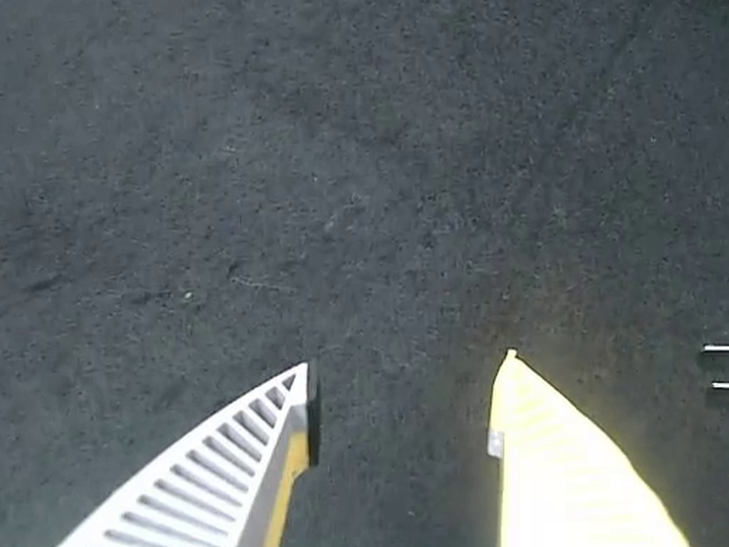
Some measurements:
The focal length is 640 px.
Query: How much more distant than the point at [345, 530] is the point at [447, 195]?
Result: 1.9 inches.
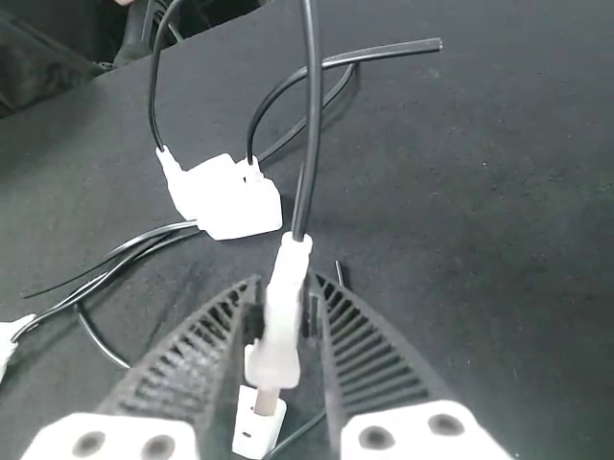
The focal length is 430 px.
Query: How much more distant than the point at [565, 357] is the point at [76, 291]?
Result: 3.7 inches.
